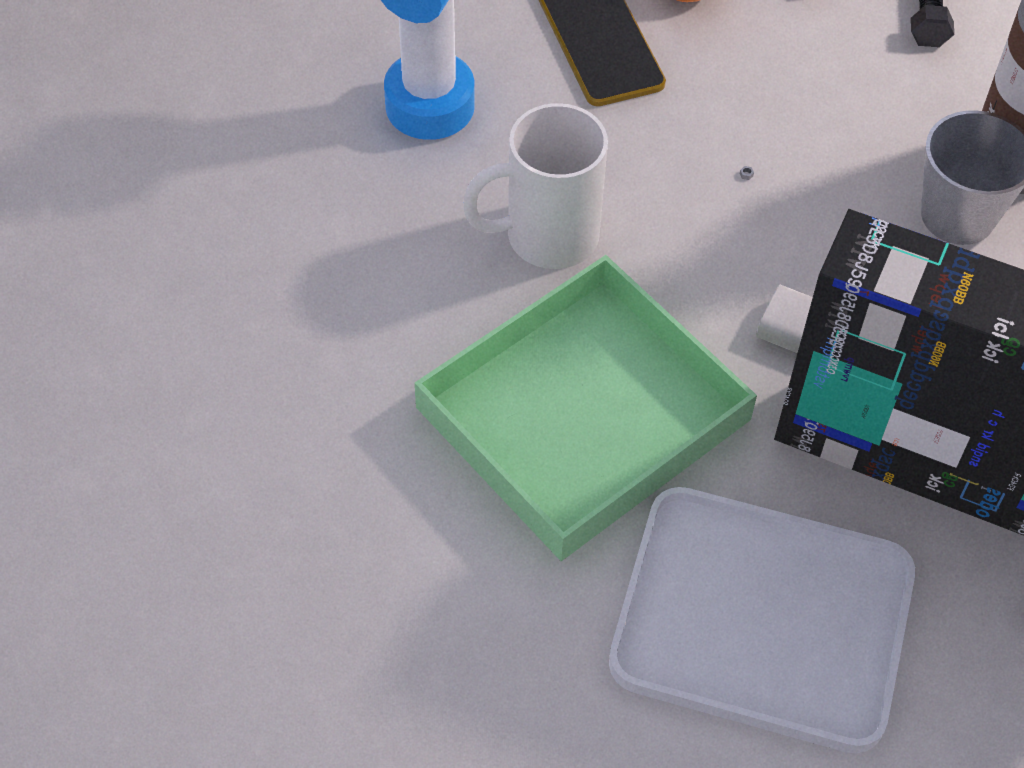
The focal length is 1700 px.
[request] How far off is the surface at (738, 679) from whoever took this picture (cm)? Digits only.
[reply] 110
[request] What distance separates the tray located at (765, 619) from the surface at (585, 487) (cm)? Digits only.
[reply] 15
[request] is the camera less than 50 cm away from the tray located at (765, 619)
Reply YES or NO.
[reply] NO
